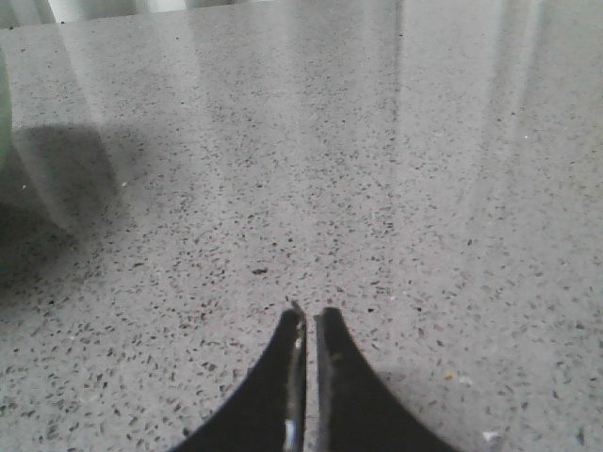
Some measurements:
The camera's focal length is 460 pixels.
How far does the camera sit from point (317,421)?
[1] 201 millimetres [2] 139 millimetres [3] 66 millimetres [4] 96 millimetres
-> [4] 96 millimetres
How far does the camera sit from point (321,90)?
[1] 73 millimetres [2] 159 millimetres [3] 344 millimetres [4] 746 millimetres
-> [3] 344 millimetres
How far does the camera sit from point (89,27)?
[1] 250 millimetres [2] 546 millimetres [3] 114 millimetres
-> [2] 546 millimetres
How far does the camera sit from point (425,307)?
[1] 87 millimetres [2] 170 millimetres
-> [2] 170 millimetres
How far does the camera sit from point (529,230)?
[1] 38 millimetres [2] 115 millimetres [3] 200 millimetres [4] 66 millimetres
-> [3] 200 millimetres
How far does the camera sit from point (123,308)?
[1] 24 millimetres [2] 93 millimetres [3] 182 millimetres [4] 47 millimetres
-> [3] 182 millimetres
